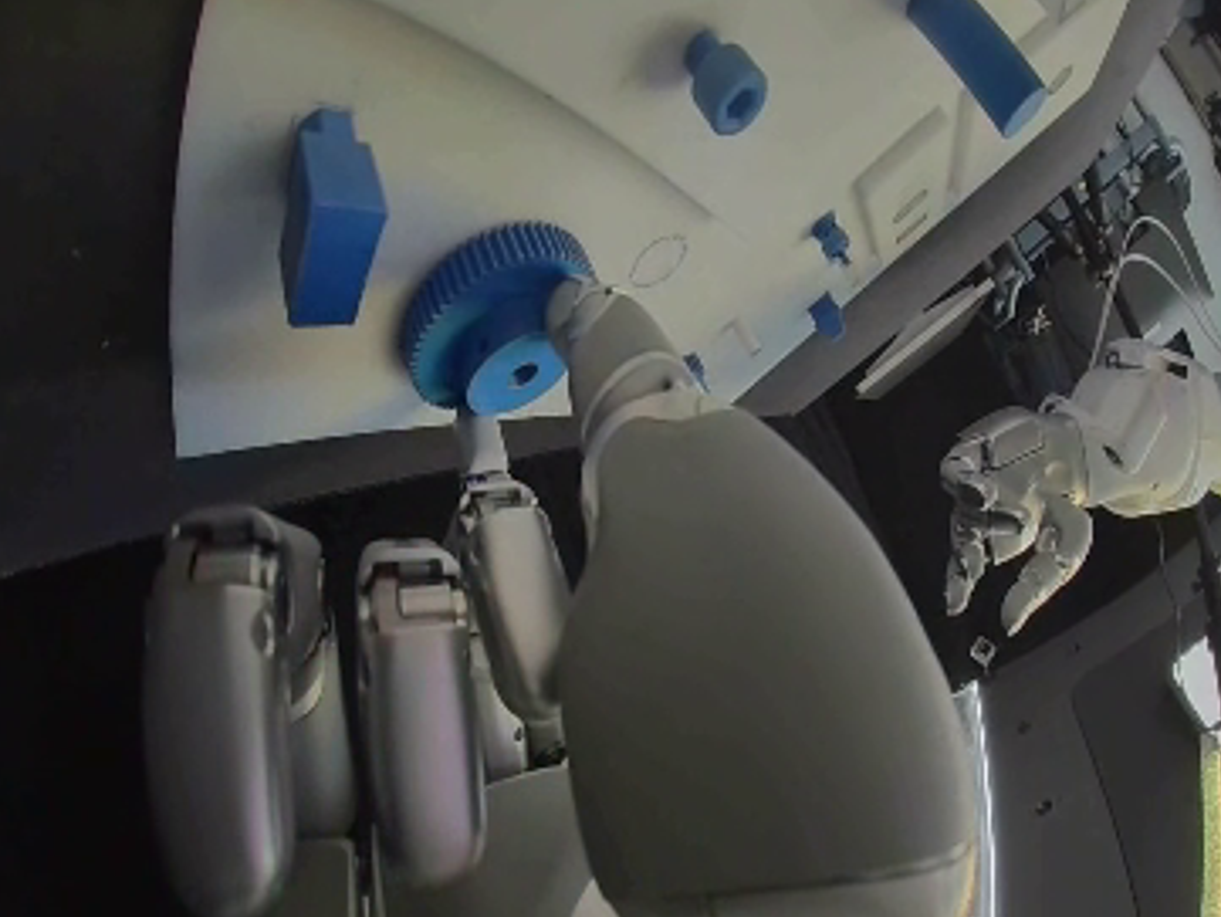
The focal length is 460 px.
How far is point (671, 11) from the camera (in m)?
0.073
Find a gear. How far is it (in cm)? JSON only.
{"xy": [495, 326], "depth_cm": 11.7}
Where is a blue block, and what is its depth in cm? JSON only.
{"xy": [329, 214], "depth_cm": 5.4}
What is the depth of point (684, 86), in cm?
9.2
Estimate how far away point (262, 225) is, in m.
0.071
